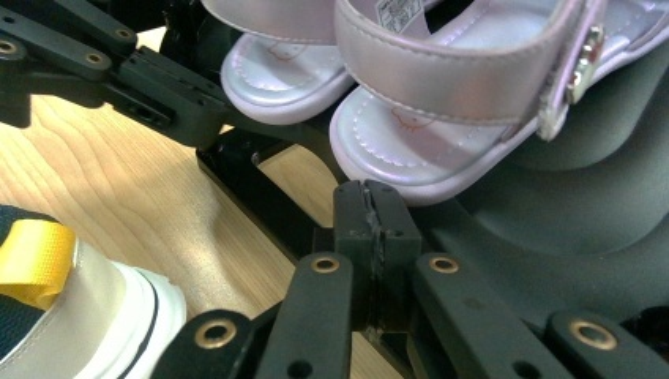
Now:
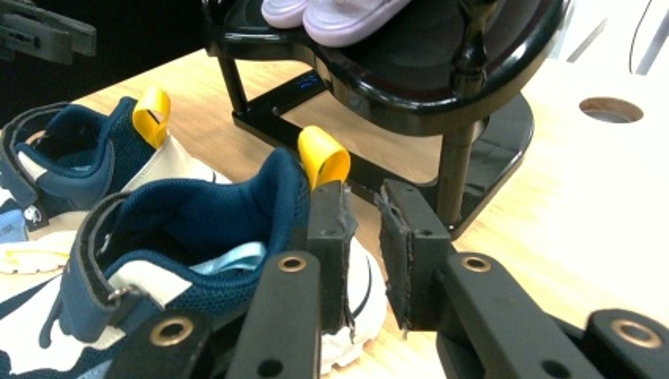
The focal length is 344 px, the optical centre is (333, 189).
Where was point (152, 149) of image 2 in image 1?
[38, 311]
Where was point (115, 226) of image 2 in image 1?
out of view
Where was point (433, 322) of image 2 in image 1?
on the gripper
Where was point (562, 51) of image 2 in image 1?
hidden
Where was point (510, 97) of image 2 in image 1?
out of view
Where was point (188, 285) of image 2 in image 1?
out of view
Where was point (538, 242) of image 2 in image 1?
out of view
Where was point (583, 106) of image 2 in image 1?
hidden
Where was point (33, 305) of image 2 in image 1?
out of view
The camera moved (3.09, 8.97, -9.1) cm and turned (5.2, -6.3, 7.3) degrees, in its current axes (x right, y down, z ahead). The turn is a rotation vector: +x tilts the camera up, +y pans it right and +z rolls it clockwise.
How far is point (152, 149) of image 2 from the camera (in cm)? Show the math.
Same point in image 1: (38, 311)
Lens distortion: small
With the camera's turn undone = (38, 311) rotated by (-5.2, 6.3, -7.3) degrees = (107, 369)
Shift in y = 369 - 149 = 220 px
Pixels from centre = 369 - 189 = 180 px
Depth = (focal length * move down - pixels from centre * move ahead) / shift = (344 * 8.97 - 180 * (-9.1)) / 220 = (3085.68 - (-1638)) / 220 = 4723.68 / 220 = 21.5 cm
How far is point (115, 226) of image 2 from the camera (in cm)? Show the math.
Same point in image 1: out of view, so can't triangulate
Depth ≈ 15.7 cm
